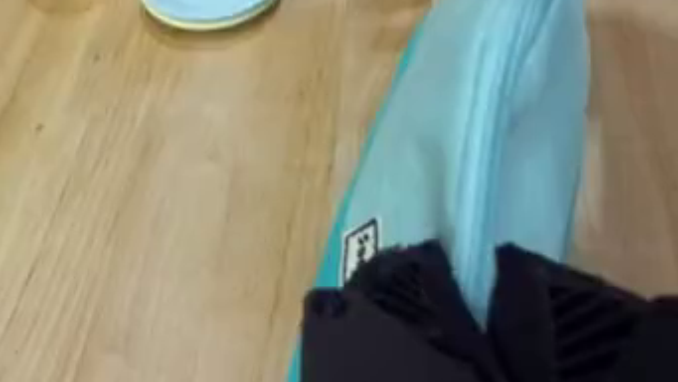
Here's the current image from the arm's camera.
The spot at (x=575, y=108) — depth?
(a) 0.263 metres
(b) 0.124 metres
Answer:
(a) 0.263 metres
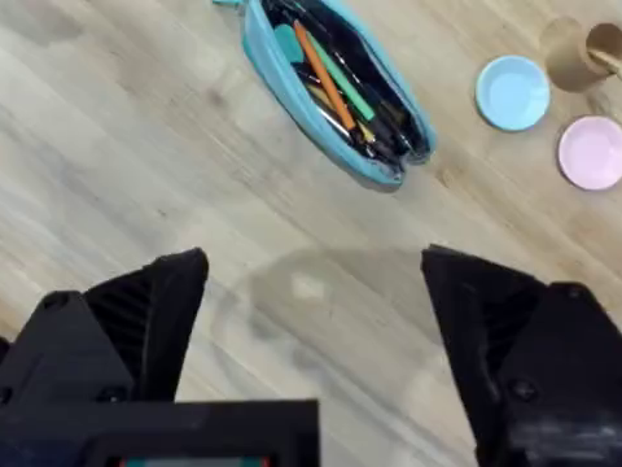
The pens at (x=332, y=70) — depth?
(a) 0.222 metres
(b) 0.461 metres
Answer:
(b) 0.461 metres
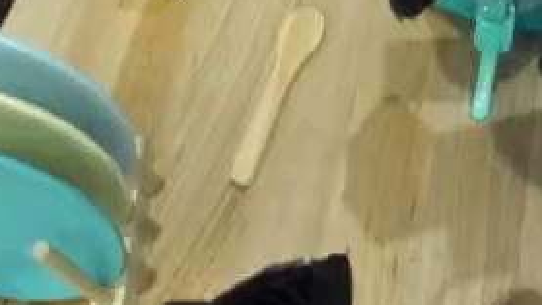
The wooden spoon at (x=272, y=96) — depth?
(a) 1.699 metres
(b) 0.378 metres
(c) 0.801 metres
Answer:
(b) 0.378 metres
